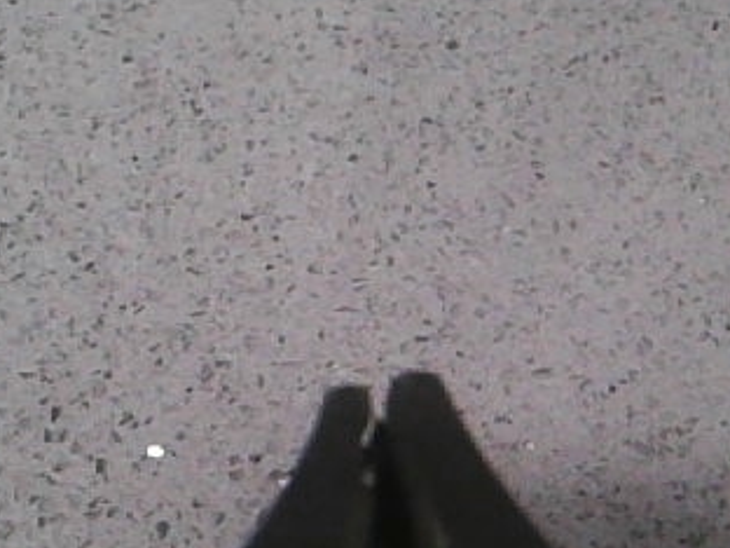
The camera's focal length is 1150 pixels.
Relative to the camera, pixel [122, 530] sits at a depth of 238 mm.
Relative to the camera, pixel [356, 160] sits at a depth of 276 mm.
Relative to the camera, pixel [242, 263] sits at a depth of 262 mm.
Relative to the camera, pixel [288, 268] sits at a depth of 263 mm.
Relative to the camera, pixel [492, 197] sits at a depth of 276 mm.
